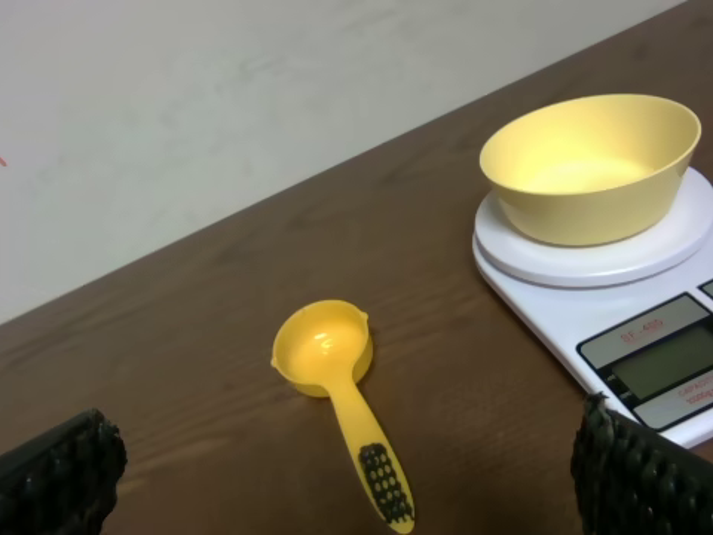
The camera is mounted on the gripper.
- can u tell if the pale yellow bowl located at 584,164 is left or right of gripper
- right
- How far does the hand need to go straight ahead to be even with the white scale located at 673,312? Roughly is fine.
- roughly 14 cm
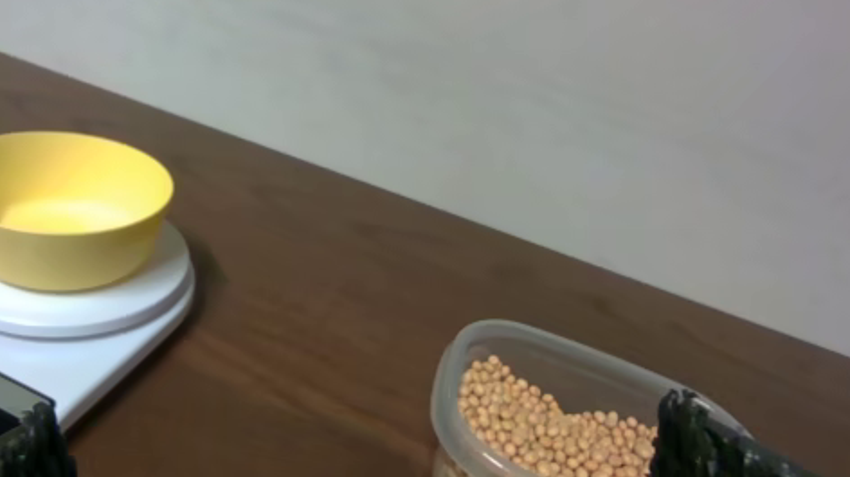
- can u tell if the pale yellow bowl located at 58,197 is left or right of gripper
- left
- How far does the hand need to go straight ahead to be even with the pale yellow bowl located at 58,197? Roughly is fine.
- roughly 27 cm
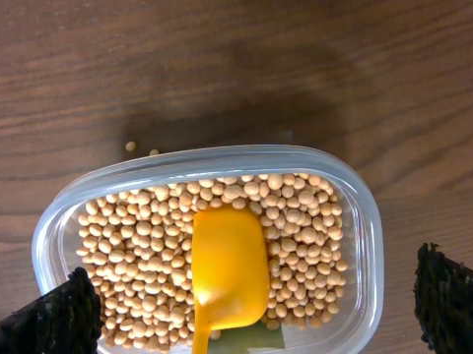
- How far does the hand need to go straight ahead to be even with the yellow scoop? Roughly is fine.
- roughly 5 cm
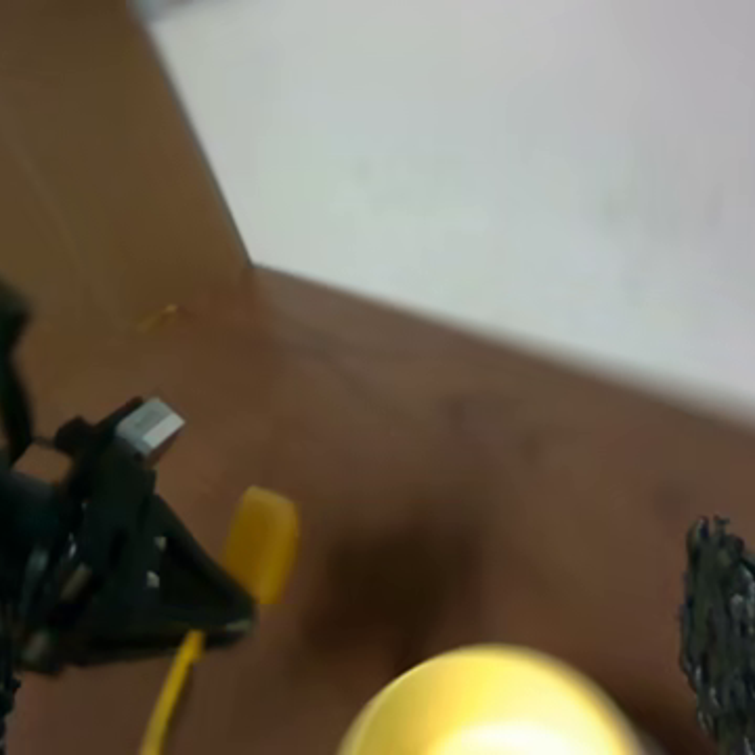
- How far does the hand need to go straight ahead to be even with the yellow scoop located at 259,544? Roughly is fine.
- roughly 21 cm
